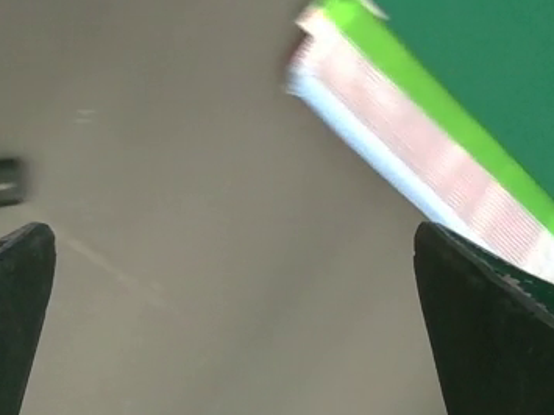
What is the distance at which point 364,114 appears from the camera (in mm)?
363

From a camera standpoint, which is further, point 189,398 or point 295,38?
point 189,398

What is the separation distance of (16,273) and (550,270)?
0.41 meters

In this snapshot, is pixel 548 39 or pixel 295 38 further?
pixel 548 39

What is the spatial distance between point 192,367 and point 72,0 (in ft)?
0.73

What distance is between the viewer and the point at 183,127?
343 millimetres

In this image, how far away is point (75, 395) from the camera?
0.35m

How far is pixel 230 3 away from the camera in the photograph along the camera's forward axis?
13.26 inches

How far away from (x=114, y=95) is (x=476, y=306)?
257 millimetres

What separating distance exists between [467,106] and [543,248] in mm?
127

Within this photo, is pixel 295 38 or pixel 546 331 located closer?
pixel 546 331

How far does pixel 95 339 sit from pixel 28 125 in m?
0.13

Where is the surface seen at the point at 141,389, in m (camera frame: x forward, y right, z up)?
(0.370, -0.081, -0.108)

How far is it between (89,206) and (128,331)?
0.08m

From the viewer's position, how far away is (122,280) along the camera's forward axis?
0.35 meters

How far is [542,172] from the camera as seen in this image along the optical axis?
1.388ft

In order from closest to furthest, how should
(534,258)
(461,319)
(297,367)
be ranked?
(461,319) < (297,367) < (534,258)

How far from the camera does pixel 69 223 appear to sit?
0.33 meters

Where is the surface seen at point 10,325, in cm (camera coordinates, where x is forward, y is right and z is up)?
(12.1, -5.3, -2.3)

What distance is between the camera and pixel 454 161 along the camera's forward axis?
398 millimetres

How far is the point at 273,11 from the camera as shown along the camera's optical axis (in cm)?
34.7

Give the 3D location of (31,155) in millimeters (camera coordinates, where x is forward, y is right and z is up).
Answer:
(316, -130, 28)

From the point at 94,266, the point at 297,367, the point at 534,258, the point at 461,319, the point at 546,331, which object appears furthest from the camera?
the point at 534,258
